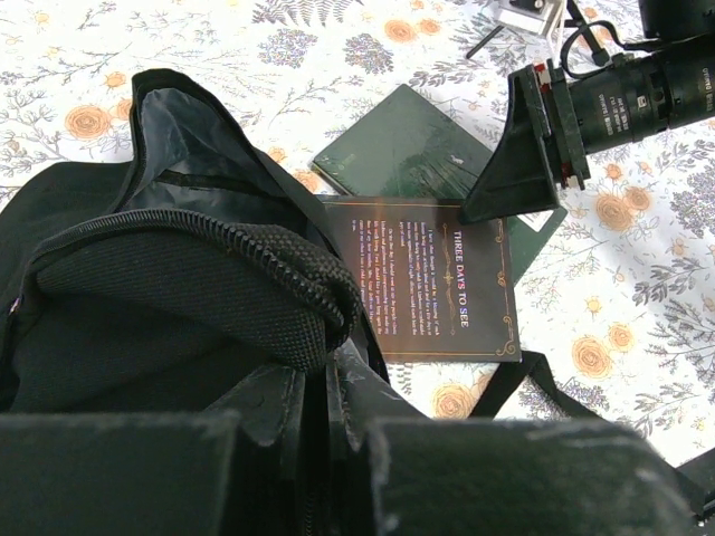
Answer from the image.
[request] Is it point (265, 294) or point (540, 221) that's closer to the camera?
[reply] point (265, 294)
[request] Is it point (544, 75) or point (457, 392) that's closer to the camera?
[reply] point (544, 75)
[request] Is it point (349, 213) or point (613, 145) that's closer to the camera?
[reply] point (613, 145)
[request] From where this photo was taken, how far away is point (276, 147)? (in cm)
[reply] 46.0
[request] distance point (540, 221) and point (349, 213)
(in cm)
[reply] 19.4
